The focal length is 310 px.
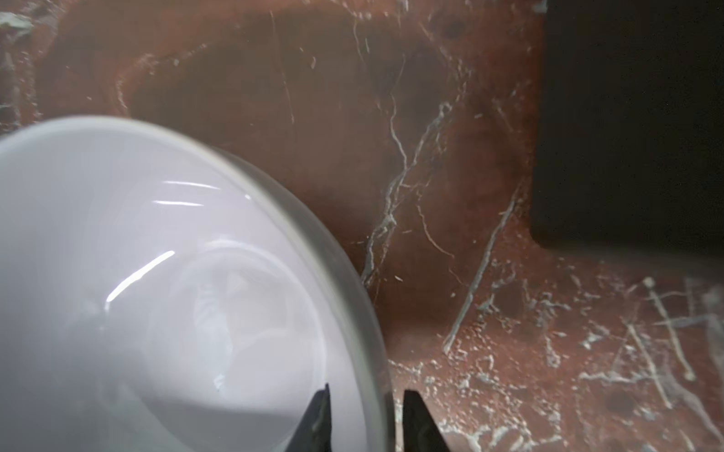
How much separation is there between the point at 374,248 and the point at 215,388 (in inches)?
3.34

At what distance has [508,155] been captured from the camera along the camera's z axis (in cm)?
12.3

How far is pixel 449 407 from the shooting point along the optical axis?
0.410 ft

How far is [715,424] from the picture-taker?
0.108m

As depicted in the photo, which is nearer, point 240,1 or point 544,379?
point 544,379

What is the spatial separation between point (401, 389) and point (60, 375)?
0.130 metres

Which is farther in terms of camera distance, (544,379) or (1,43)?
(1,43)

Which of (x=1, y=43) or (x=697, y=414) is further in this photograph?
(x=1, y=43)

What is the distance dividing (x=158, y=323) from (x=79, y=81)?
0.133 meters

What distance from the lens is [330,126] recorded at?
13.7 centimetres

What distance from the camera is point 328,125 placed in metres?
0.138

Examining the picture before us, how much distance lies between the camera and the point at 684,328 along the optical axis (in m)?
0.111

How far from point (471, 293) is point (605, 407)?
0.203 feet

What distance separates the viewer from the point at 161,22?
0.155 meters

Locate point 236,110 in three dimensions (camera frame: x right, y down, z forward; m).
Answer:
(-0.059, -0.051, 0.146)

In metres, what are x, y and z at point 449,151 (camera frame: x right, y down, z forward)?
(0.036, -0.029, 0.128)

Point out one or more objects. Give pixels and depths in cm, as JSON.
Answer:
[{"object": "lilac bowl", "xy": [124, 316], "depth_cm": 12.0}]

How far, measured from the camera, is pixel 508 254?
12.2cm
